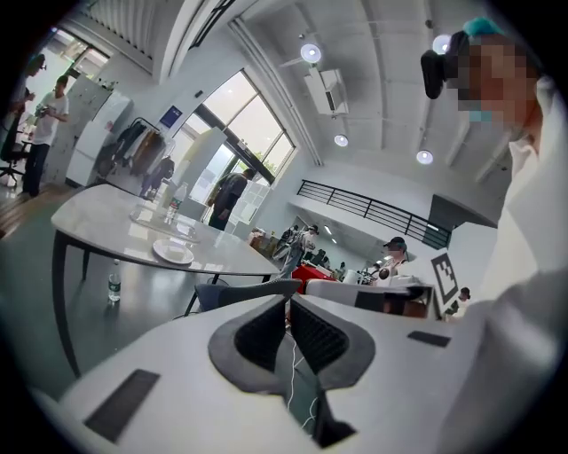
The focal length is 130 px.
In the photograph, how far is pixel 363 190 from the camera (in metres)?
4.452

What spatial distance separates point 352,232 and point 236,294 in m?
5.022

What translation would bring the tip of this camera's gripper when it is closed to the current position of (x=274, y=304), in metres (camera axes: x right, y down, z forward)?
(-0.016, 0.004, -0.020)

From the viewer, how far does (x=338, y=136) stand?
13.415ft

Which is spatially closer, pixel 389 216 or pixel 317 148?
pixel 389 216

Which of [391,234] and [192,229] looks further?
[391,234]

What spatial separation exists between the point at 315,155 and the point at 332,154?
0.847 m

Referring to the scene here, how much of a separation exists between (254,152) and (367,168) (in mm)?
4353

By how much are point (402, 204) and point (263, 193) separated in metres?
4.566

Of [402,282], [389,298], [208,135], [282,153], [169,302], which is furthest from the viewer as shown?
[282,153]

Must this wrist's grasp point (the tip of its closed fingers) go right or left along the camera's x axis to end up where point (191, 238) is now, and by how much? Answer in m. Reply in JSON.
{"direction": "left", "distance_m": 0.491}

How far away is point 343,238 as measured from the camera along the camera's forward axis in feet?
18.571

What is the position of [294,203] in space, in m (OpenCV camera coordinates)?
(0.353, -0.987, 5.551)

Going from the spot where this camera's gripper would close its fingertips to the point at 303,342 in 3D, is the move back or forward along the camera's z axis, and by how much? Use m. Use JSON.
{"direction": "back", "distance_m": 0.026}

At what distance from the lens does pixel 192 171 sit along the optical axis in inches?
65.92

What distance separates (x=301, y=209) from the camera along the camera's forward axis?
6110 mm

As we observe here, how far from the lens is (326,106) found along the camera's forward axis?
325.5cm

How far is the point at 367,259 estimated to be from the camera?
5160 millimetres

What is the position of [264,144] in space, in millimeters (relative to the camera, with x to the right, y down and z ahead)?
(-731, -2909, 4215)

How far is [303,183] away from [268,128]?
8.947 feet

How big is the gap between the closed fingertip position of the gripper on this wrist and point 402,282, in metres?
0.130

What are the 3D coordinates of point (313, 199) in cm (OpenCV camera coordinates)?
(111.7, -108.2, 522.5)

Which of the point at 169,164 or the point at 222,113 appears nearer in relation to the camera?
the point at 169,164

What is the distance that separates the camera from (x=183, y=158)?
207.2 centimetres

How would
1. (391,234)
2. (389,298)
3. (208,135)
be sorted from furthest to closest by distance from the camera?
(391,234) → (208,135) → (389,298)

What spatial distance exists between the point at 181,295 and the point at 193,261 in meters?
1.055

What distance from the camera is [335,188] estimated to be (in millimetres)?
5003
